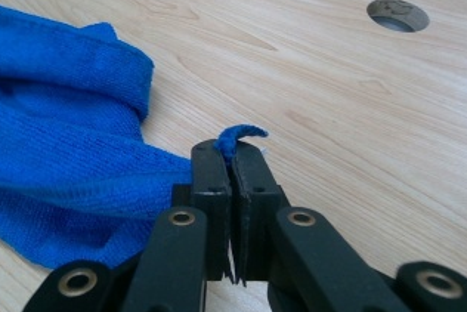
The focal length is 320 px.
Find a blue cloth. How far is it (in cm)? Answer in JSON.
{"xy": [16, 89], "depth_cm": 19.5}
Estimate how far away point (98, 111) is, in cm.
19.0
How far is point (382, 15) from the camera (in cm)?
27.1
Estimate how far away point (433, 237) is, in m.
0.159
